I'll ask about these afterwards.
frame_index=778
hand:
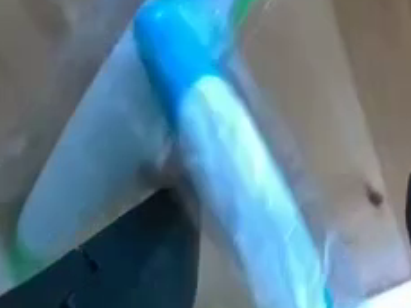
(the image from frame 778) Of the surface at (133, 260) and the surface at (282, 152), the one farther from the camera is the surface at (282, 152).
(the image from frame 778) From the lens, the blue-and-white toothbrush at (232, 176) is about 3.5 in away.
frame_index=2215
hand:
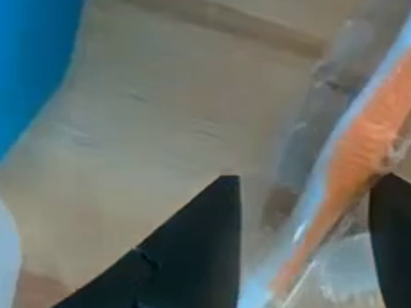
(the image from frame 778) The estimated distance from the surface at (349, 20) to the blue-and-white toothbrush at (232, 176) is 1.2 in.
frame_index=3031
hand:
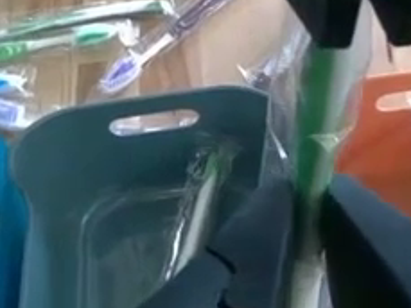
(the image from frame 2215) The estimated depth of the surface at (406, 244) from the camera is 3.3 in.
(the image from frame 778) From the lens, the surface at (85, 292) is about 2.6 in away.
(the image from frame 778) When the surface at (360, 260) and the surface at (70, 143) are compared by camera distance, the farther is the surface at (360, 260).
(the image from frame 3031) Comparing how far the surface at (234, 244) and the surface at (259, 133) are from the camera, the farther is the surface at (259, 133).
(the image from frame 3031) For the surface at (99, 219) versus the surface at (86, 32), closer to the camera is the surface at (99, 219).
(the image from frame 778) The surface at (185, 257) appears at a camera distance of 3.6 in.
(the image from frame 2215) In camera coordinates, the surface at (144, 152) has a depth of 4.8 in.
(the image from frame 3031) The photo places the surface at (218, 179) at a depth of 13.3 in.
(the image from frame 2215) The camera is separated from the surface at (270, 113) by 4.5 in.
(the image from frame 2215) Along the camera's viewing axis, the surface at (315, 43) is 4.2 in out.
